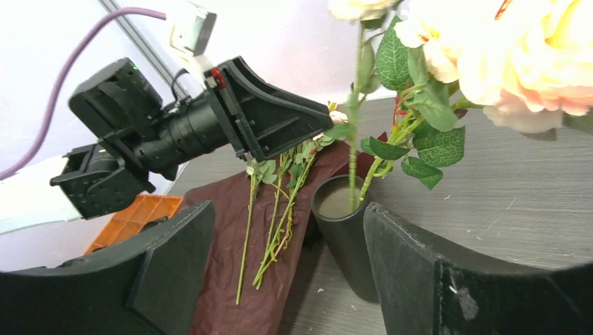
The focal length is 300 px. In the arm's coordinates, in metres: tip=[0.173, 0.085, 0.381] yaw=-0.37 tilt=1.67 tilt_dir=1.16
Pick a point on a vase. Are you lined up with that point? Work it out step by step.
Vase: at (338, 220)
Where the gripper would land, going straight down: below the image
Gap right in the image ≈ -0.015 m
Gap up in the image ≈ 0.104 m
Image right, in the arm's axes = (cos(yaw), sin(yaw)) = (cos(-0.37), sin(-0.37)) = (0.932, -0.362)
Image up, in the arm's axes = (-sin(yaw), cos(yaw)) = (0.362, 0.932)
Move = gap right * image right + gap up * image up = -0.015 * (0.932, -0.362) + 0.104 * (0.362, 0.932) = (0.024, 0.102) m
Target = tip + move = (0.173, 0.085) + (0.024, 0.102) = (0.197, 0.187) m
Distance to move = sqrt(0.024^2 + 0.102^2) = 0.105 m
Lined up (within 0.02 m)? 0.105 >= 0.02, so no
